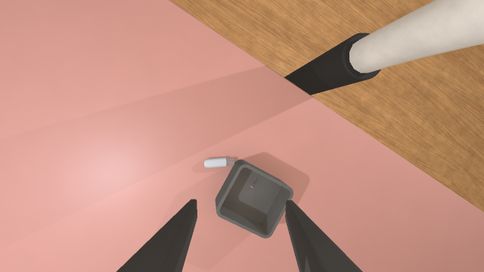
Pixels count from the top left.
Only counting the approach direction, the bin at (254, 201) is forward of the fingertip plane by 24.6 centimetres.
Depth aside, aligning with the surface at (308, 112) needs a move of 13.0 centimetres right and 3.3 centimetres up.
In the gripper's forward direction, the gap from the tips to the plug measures 23.9 centimetres.
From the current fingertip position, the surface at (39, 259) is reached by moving 34.6 centimetres left, 20.4 centimetres down and 17.9 centimetres forward.
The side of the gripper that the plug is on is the left.
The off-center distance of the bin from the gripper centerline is 2.4 centimetres right.
